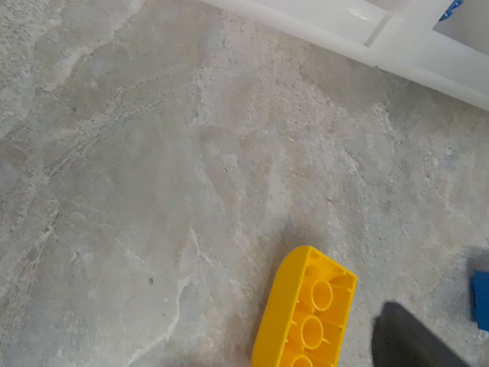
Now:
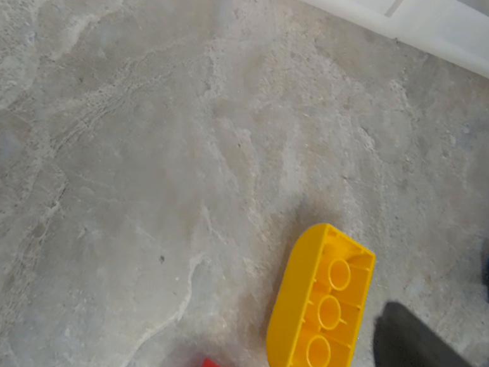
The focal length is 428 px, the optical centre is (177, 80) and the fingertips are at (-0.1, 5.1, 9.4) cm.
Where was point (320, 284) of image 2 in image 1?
[303, 305]
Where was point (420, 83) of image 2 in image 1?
[403, 107]
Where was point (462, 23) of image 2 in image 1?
[439, 51]
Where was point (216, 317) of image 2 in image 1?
[203, 338]
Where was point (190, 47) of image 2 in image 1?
[179, 76]
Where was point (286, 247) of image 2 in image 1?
[271, 268]
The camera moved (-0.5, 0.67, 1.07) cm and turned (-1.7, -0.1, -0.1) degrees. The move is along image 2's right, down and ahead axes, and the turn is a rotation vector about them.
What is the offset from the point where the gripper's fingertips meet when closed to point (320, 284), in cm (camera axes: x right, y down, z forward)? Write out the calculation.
Match in image 1: (303, 305)
Lens distortion: small
Without the rotation = (303, 305) rotated by (1.7, 0.1, 0.1) degrees = (302, 289)
Disparity in x = 302 − 320 = -18 px
Pixels from centre = 302 − 177 = 125 px
Depth = (focal length × move right − pixels from centre × move ahead) / disparity = (428 × (-0.5) − 125 × 1.07) / (-18) = (-214 − 133.75) / (-18) = -347.75 / (-18) = 19.3 cm
Right of the camera ≈ 6.4 cm
Down from the camera ≈ 8.6 cm
From the fingertips = (right, down, depth) − fingertips = (6.4, 8.6, 19.3) − (-0.1, 5.1, 9.4) = (6.5, 3.5, 9.9) cm
Would closing now pinch that exact spot? no
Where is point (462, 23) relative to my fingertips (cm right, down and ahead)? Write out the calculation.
Match in image 1: (439, 51)
Lens distortion: small
Without the rotation = (439, 51) rotated by (1.7, 0.1, 0.1) degrees = (441, 39)
Disparity in x = 441 − 462 = -21 px
Pixels from centre = 441 − 177 = 264 px
Depth = (focal length × move right − pixels from centre × move ahead) / disparity = (428 × (-0.5) − 264 × 1.07) / (-21) = (-214 − 282.48) / (-21) = -496.48 / (-21) = 23.6 cm
Right of the camera ≈ 15.8 cm
Down from the camera ≈ -3.0 cm
From the fingertips = (right, down, depth) − fingertips = (15.8, -3.0, 23.6) − (-0.1, 5.1, 9.4) = (15.9, -8.1, 14.2) cm
Would closing now pinch that exact spot? no
